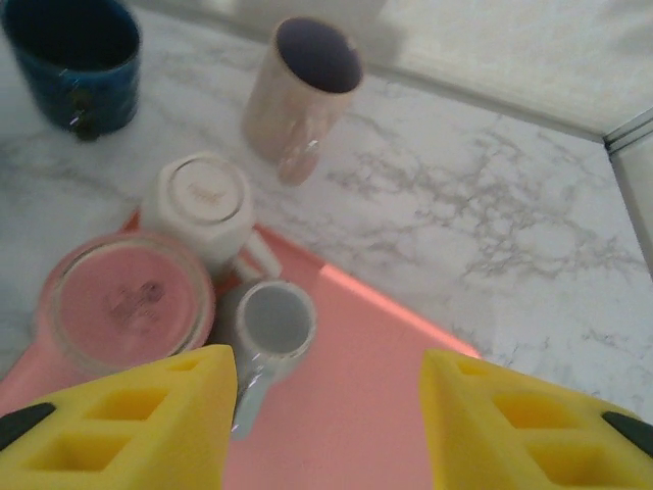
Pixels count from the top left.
Looking at the picture, is the white mug at (199,199) to the right or to the left of the fingertips?
A. right
B. left
B
Is the pink mug at (128,300) to be moved right or left in the image to line up with the gripper, which stays still?
A. right
B. left
A
Is the grey mug at (267,324) more than 8cm distant from the gripper fingertips along a straight line?
A. No
B. Yes
B
